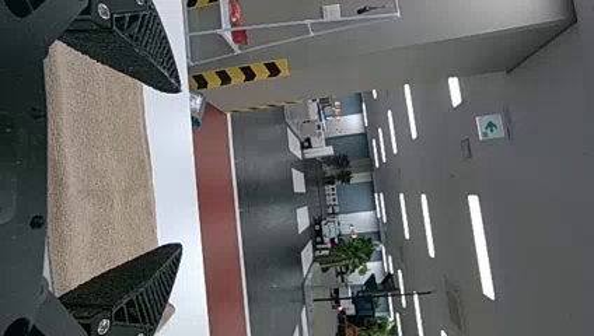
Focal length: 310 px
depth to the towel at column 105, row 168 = 14.1 inches.
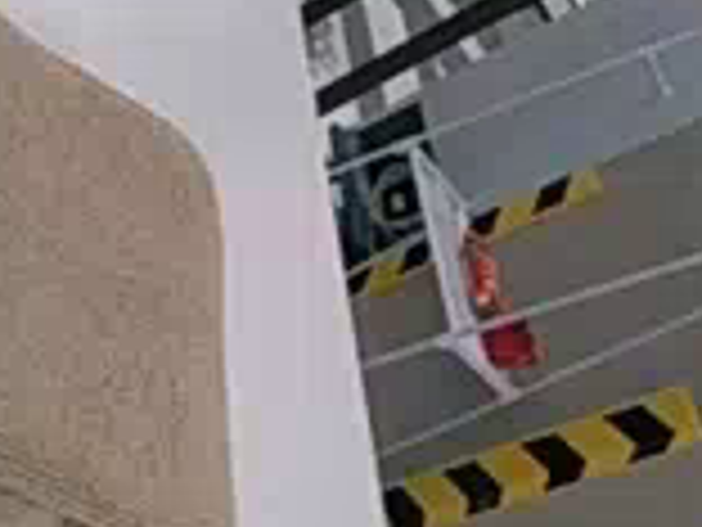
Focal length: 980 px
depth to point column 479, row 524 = 89.4 inches.
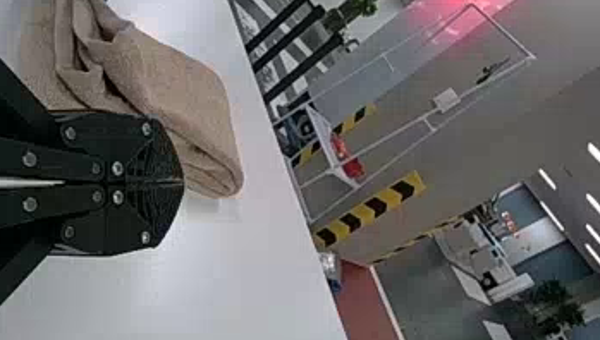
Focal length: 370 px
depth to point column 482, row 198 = 98.9 inches.
